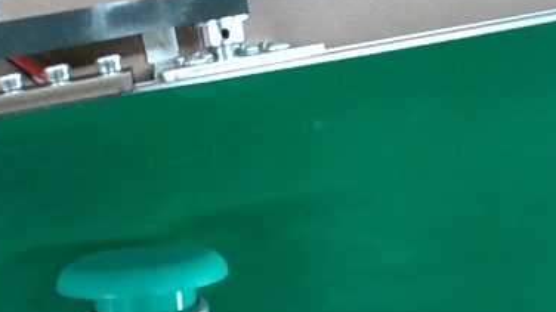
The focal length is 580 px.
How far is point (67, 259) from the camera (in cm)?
17.2
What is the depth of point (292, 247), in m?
0.176
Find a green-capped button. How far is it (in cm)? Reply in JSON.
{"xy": [144, 284], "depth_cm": 12.9}
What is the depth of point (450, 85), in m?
0.166
